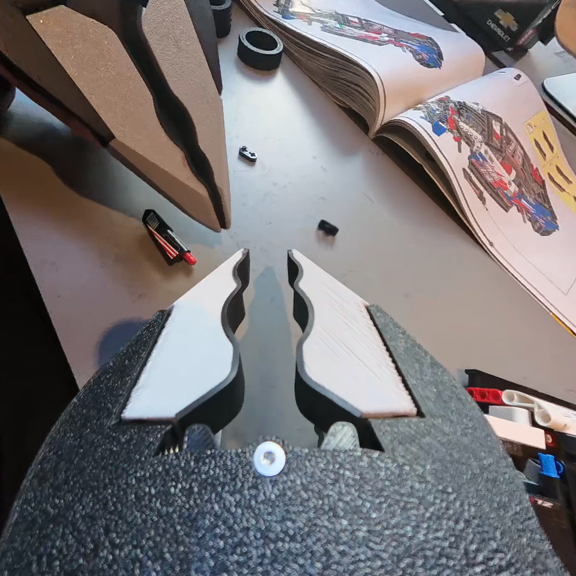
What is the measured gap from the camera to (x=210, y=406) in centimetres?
6.7

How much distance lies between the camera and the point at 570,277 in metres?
0.26

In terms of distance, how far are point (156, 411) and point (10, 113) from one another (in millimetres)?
242

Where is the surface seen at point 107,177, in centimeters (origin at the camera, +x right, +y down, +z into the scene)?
(-12.1, -7.4, 17.6)

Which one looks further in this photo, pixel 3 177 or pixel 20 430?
pixel 20 430

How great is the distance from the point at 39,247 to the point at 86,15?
0.11 metres

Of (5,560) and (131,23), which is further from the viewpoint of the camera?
(131,23)

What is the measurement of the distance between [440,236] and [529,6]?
419 millimetres

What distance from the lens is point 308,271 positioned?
0.381 ft

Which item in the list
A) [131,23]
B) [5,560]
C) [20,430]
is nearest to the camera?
[5,560]

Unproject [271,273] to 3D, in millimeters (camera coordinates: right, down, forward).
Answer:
(-12, -10, 183)

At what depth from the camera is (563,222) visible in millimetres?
288

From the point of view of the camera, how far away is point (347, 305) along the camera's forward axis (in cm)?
9.9

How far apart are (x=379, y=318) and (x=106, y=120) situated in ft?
0.42

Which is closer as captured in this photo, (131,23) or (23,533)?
(23,533)

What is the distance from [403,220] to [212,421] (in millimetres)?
218

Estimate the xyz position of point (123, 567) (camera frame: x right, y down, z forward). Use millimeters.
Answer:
(-23, 40, 39)

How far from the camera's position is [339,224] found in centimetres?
21.4

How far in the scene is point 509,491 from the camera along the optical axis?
5.5 centimetres

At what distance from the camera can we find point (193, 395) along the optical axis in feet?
0.22

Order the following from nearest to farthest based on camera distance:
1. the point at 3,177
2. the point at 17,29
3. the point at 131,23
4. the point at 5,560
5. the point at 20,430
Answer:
the point at 5,560 → the point at 17,29 → the point at 131,23 → the point at 3,177 → the point at 20,430

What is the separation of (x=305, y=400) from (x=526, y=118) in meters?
0.38

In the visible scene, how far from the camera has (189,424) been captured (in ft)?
0.20
